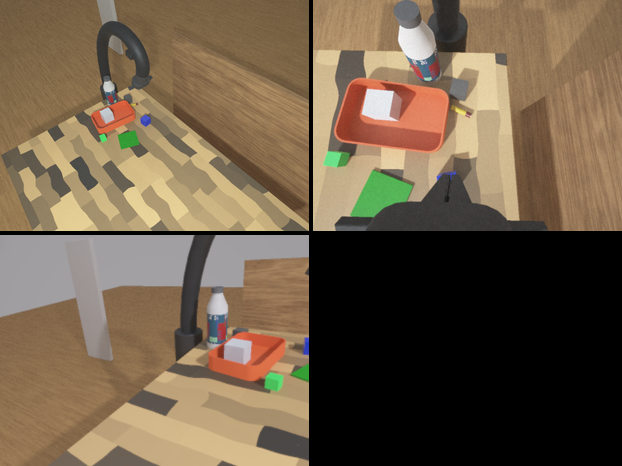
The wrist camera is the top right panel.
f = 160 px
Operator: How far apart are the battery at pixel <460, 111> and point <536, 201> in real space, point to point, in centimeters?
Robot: 73.9 centimeters.
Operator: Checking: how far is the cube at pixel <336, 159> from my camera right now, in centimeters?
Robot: 27.9 centimeters.
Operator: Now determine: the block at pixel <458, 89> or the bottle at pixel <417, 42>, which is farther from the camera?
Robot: The block.
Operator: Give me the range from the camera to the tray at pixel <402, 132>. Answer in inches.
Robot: 12.4 inches.
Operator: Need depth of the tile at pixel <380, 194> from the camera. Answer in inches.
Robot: 11.4 inches.
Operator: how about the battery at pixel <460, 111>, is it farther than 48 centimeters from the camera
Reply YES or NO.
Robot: NO.
